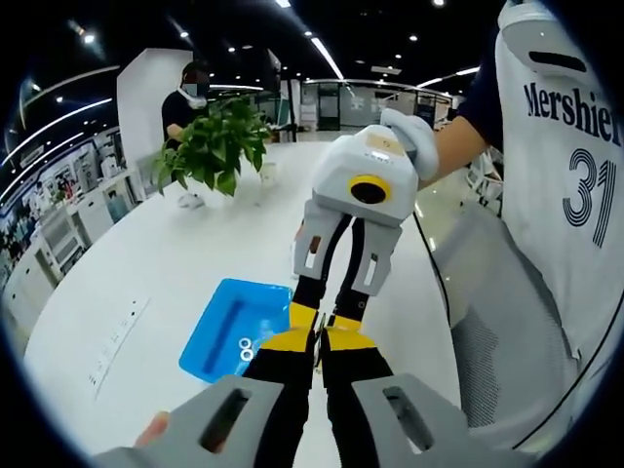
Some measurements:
Q1. Distance of the potted plant at pixel column 215, row 147 from the lens?
A) 0.446 m
B) 1.262 m
C) 0.750 m
D) 0.265 m
A1. A

Q2. closest to cam between the spot at column 215, row 346 and the spot at column 299, row 355?
A) the spot at column 299, row 355
B) the spot at column 215, row 346
A2. A

Q3. Say the depth of the spot at column 402, row 80.
A) 4.428 m
B) 14.102 m
C) 7.902 m
D) 25.167 m
A3. A

